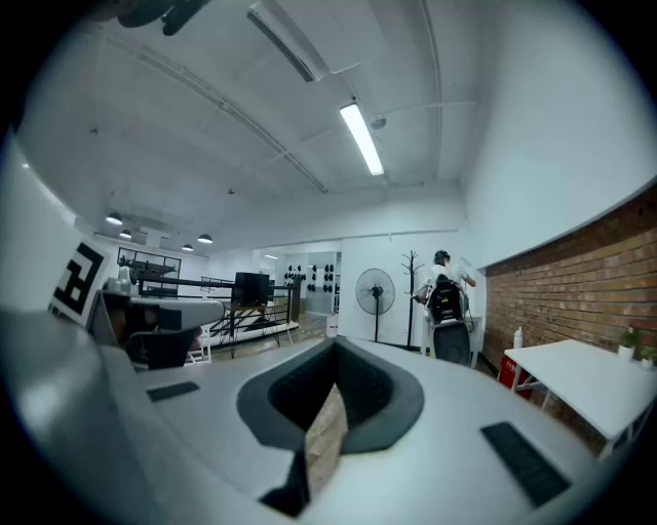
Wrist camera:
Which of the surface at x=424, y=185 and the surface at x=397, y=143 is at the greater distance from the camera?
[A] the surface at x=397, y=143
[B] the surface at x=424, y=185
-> [B] the surface at x=424, y=185
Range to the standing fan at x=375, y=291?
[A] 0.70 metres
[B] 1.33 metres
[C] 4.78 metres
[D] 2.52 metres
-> [D] 2.52 metres
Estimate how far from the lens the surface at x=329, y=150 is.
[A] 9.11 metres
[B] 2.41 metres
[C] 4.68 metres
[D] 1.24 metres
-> [B] 2.41 metres
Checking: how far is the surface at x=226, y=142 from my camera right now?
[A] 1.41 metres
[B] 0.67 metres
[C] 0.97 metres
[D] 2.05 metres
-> [D] 2.05 metres
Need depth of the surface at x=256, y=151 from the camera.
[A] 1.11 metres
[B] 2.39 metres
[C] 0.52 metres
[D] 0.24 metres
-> [B] 2.39 metres
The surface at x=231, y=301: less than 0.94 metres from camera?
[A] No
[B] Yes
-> [A] No
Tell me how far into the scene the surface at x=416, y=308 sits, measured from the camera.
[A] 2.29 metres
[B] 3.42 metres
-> [A] 2.29 metres
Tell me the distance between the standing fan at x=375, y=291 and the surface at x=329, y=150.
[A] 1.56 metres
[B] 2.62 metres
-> [B] 2.62 metres
